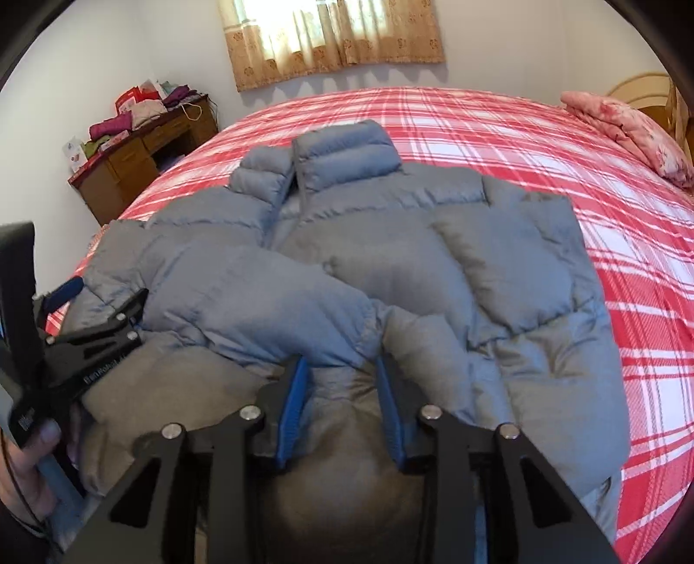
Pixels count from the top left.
Can you tell me which is farther away, pixel x=300, y=313 or pixel x=252, y=411?
1. pixel x=300, y=313
2. pixel x=252, y=411
1
What is the depth value of pixel x=189, y=339?
1. 2.9 inches
2. 5.4 inches
2
Find the distance between pixel x=191, y=451 and pixel x=379, y=327.
1. 8.0 inches
2. 3.7 inches
3. 1.7 inches
4. 17.6 inches
2
In this picture, how far from the camera is pixel x=379, y=327?
1. 8.7 inches
2. 15.7 inches
3. 4.8 inches
3
how far away is pixel x=441, y=368 from the camera in this shot
1. 1.2 inches
2. 2.7 inches
3. 1.8 inches
4. 3.9 inches
4
Quick one: depth of pixel x=306, y=345?
1. 4.7 inches
2. 9.5 inches
3. 2.4 inches
1
Please report the distance between the lens and pixel x=191, y=451.
1. 1.2 inches
2. 9.6 inches
3. 4.8 inches
4. 2.4 inches
4
Estimate, in the real 3D scene, the distance from pixel x=189, y=339 to pixel x=441, y=368.
1. 11.4 inches
2. 5.3 inches
2
